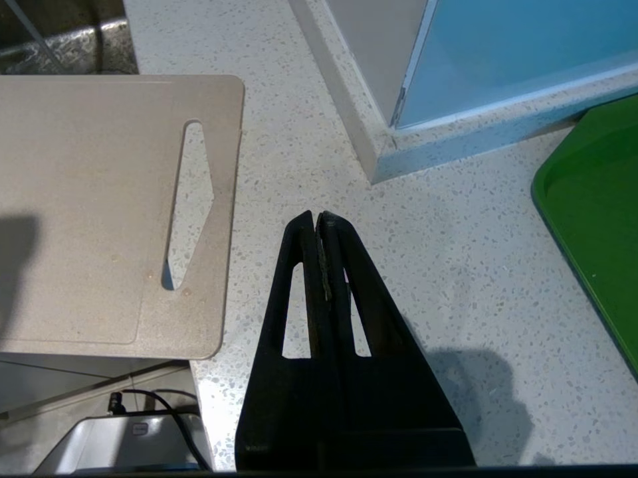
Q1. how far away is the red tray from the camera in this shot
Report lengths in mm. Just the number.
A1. Not in this picture.

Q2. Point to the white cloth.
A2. Not in frame.

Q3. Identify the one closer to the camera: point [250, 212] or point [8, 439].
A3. point [250, 212]

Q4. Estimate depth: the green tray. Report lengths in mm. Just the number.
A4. 384

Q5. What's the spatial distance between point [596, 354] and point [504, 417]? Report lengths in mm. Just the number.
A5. 90

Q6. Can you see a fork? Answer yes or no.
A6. No.

